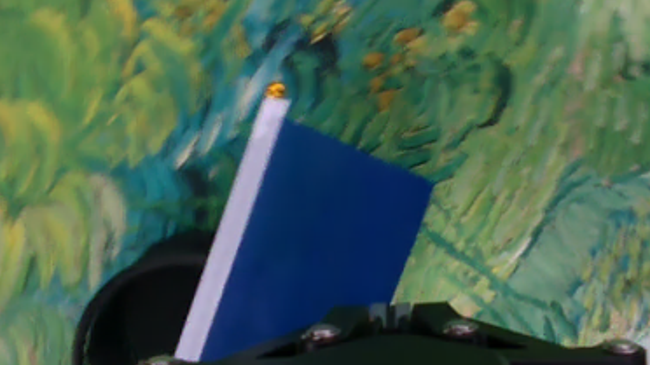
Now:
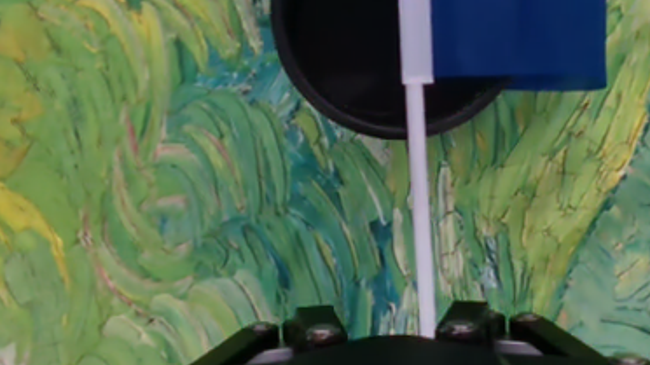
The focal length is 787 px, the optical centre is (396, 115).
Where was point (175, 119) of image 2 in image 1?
[5, 319]
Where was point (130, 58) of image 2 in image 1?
out of view
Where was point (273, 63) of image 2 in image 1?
hidden
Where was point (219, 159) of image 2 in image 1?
[26, 364]
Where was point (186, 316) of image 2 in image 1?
out of view
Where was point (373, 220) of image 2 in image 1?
out of view
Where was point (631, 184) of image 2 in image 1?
out of view
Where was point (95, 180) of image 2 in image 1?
out of view
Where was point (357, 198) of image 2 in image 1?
out of view
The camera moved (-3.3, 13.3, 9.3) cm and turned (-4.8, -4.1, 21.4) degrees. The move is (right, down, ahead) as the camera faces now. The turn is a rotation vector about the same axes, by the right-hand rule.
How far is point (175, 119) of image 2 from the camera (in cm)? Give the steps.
Match in image 1: (5, 319)
Lens distortion: small
Without the rotation = (5, 319) rotated by (4.8, 4.1, -21.4) degrees = (163, 358)
Shift in y = 358 - 119 = 239 px
Pixels from centre = 358 - 115 = 243 px
Depth = (focal length * move down - pixels from centre * move ahead) / shift = (787 * 13.3 - 243 * 9.3) / 239 = (10467.1 - 2259.9) / 239 = 8207.2 / 239 = 34.3 cm
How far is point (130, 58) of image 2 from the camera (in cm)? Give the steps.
Match in image 1: out of view, so can't triangulate
Estimated depth ~ 34.8 cm
